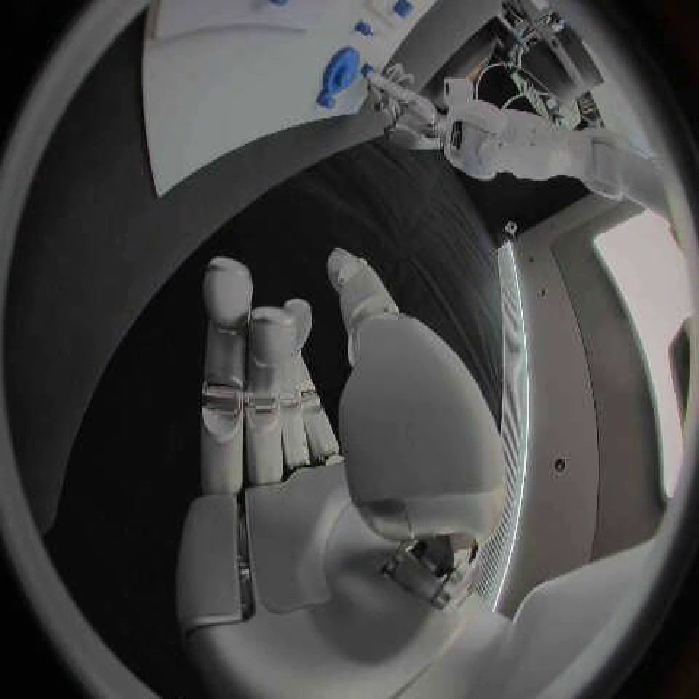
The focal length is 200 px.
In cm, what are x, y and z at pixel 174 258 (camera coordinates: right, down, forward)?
(-22.2, -9.6, 19.2)

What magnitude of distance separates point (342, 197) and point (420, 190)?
89.3 centimetres

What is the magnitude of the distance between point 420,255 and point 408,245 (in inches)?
4.10

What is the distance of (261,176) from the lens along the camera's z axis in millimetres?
246

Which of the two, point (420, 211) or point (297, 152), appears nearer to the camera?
point (297, 152)

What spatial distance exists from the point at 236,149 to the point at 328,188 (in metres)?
0.809

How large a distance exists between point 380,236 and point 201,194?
3.071 feet

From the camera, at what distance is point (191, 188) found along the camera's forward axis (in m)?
0.145

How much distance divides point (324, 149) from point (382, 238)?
684 millimetres

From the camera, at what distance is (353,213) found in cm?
88.8

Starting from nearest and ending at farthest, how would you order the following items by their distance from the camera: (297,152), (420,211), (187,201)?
(187,201), (297,152), (420,211)

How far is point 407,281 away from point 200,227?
3.179 feet

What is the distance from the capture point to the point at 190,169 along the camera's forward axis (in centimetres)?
12.6

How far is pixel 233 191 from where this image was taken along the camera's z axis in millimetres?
216

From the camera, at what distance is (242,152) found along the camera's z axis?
6.74 inches

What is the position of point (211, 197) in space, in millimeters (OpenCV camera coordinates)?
(-163, -152, 185)

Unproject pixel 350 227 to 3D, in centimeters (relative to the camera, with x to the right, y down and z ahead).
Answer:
(3.3, -45.9, 85.8)

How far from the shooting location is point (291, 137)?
0.226m

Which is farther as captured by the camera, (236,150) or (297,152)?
(297,152)

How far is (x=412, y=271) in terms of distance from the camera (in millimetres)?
1044

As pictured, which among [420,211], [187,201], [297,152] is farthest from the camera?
[420,211]

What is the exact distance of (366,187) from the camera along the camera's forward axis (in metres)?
0.987
